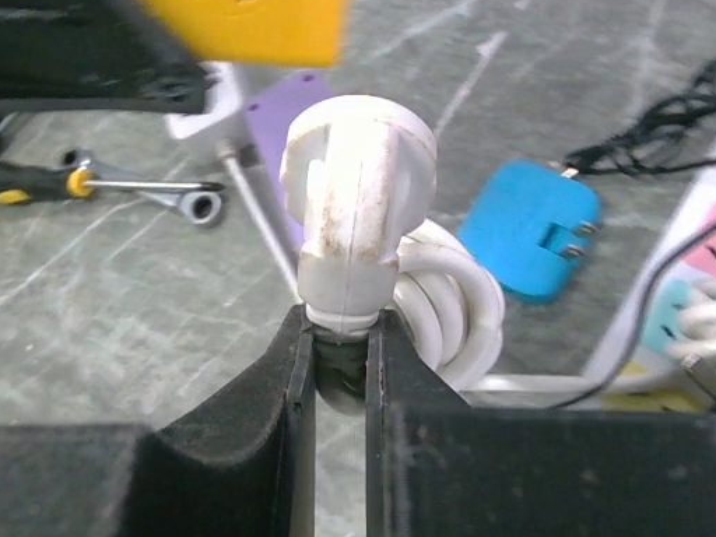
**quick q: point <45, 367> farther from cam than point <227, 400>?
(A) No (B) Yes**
(B)

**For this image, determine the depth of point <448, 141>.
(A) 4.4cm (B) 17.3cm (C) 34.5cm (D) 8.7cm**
(C)

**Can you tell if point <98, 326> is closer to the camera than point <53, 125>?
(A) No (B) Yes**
(B)

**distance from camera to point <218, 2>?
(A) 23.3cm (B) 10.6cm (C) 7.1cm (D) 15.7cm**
(D)

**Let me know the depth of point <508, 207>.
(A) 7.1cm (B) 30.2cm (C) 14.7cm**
(B)

